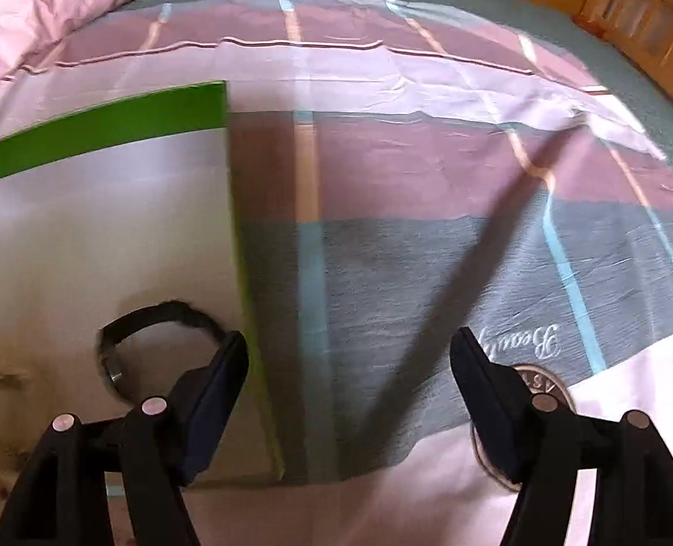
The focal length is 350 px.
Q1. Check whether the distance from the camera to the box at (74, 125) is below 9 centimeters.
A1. Nope.

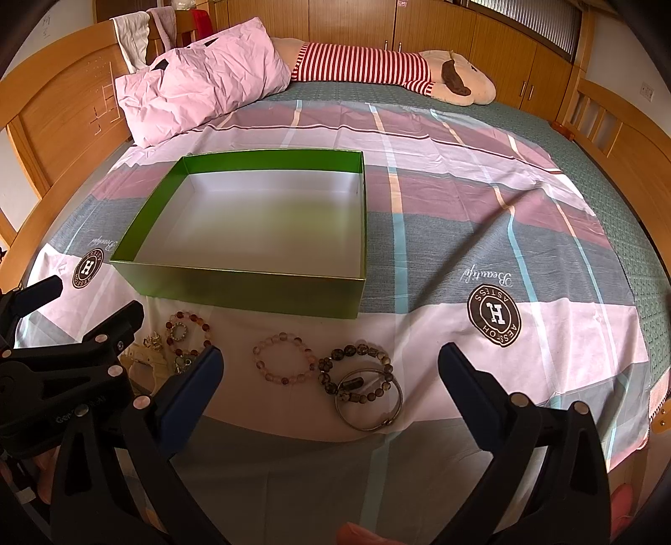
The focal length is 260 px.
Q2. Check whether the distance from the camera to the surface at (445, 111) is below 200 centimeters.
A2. Yep.

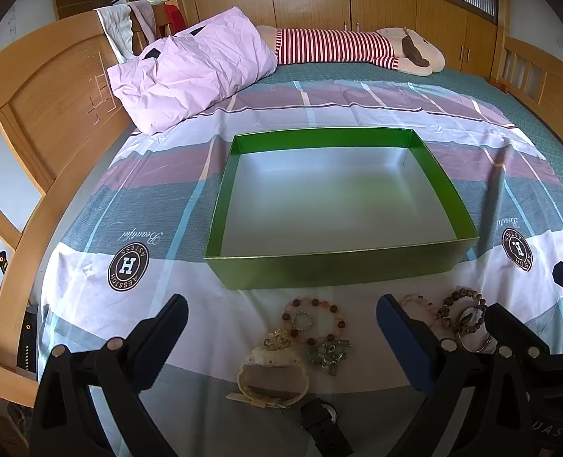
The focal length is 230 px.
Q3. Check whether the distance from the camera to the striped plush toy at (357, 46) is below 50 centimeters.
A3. Nope.

